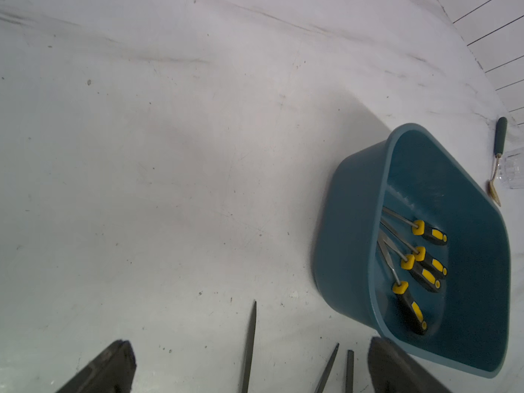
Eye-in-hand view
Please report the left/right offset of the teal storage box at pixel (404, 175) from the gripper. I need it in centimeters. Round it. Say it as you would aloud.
seventeen centimetres to the right
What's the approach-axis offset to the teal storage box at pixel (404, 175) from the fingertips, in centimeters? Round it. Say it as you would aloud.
eighteen centimetres
